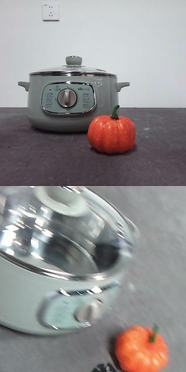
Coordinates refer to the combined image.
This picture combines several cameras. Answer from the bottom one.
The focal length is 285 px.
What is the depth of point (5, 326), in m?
0.425
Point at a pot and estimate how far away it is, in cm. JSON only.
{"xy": [33, 252], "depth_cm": 51.9}
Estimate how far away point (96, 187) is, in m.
0.809
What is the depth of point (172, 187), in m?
1.032
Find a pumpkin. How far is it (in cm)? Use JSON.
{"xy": [142, 351], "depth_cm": 43.1}
